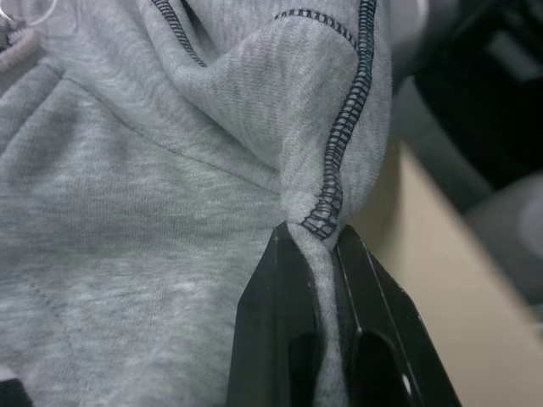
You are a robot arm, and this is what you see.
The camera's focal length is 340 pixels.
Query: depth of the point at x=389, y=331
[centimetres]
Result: 6.0
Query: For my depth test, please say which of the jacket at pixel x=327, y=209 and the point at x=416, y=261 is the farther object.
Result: point at x=416, y=261
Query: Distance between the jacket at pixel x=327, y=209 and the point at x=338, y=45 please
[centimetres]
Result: 4.3
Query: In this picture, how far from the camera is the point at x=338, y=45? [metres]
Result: 0.085
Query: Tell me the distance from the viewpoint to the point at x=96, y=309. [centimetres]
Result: 9.1
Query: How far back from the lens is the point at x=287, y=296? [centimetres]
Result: 6.3
